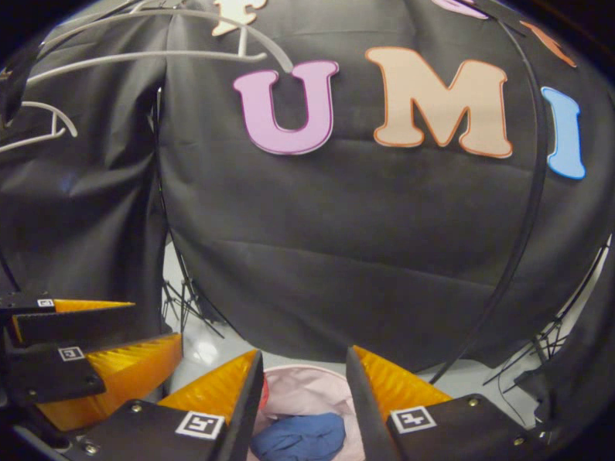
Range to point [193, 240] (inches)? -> 33.5 in
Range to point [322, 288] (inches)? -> 31.3 in
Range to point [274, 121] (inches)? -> 24.5 in
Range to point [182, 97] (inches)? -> 25.5 in
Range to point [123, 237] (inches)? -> 25.9 in
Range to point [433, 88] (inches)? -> 17.4 in
